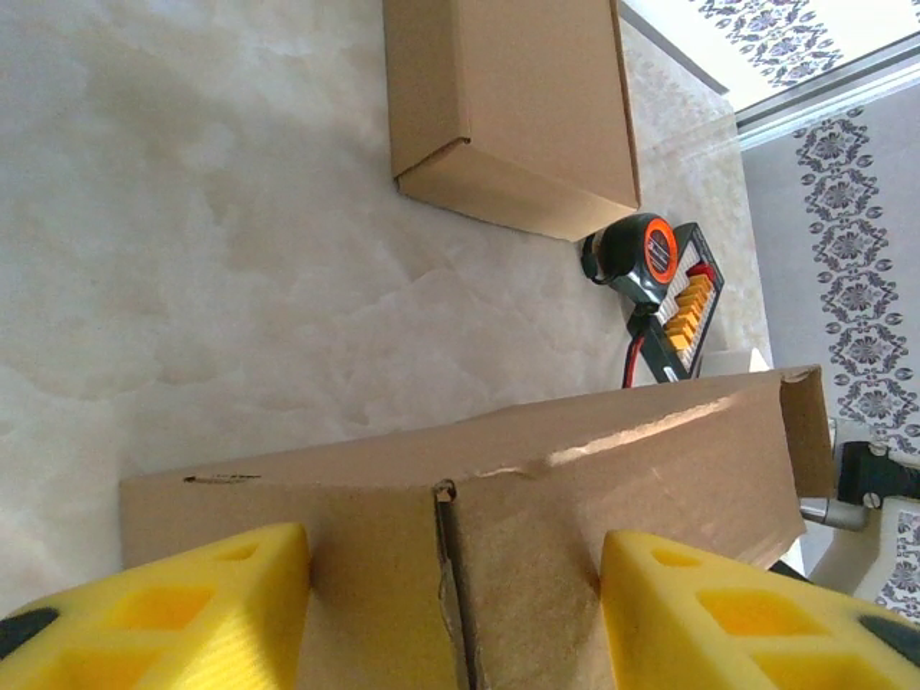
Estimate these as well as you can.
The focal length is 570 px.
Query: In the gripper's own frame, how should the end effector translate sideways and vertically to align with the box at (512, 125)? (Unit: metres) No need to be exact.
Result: 0.03 metres to the right / 0.05 metres up
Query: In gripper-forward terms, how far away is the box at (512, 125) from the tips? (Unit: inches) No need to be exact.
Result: 9 inches
